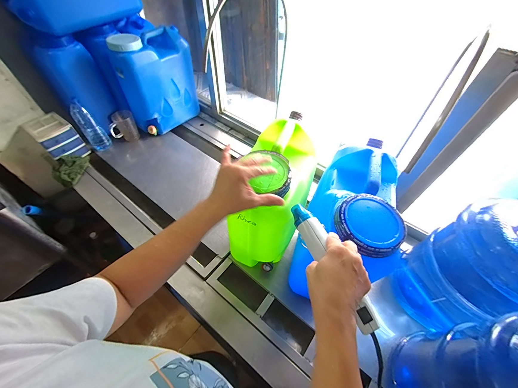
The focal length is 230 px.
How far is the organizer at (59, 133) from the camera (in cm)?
100.3
